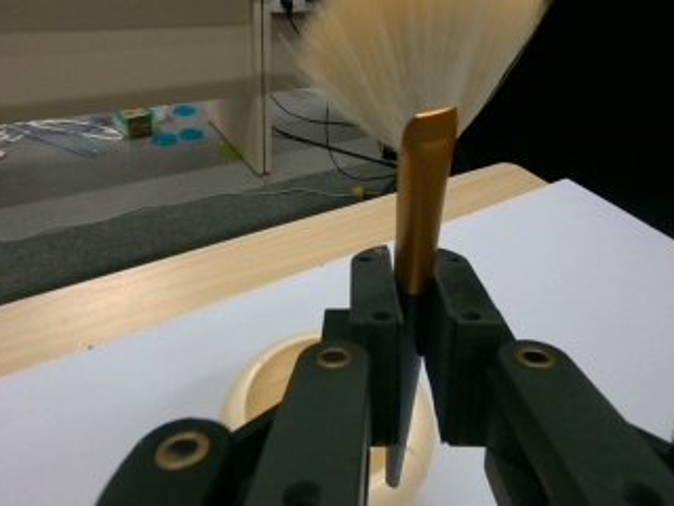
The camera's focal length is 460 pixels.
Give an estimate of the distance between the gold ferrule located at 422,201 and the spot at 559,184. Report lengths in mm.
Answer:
595mm
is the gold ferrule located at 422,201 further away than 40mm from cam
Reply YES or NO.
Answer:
YES
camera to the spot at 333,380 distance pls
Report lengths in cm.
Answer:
6.7cm
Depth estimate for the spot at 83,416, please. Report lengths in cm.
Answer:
30.9cm
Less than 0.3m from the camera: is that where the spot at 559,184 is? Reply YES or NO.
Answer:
NO
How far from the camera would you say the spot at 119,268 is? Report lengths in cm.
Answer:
138.7cm
